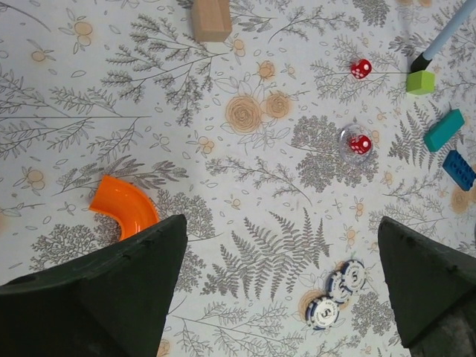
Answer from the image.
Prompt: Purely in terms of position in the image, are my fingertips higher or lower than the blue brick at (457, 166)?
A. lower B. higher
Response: A

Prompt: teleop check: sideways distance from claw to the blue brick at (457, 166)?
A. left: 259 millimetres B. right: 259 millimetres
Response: B

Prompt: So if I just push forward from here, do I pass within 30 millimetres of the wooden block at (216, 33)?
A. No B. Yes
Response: A

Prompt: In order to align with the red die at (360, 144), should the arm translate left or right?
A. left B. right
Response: B

